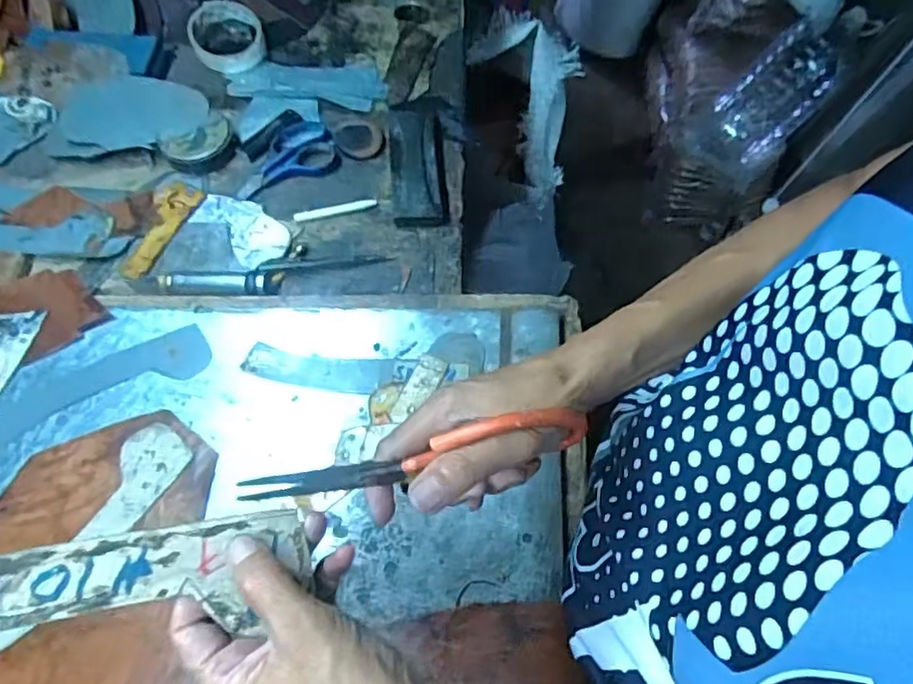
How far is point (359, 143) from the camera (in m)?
0.692
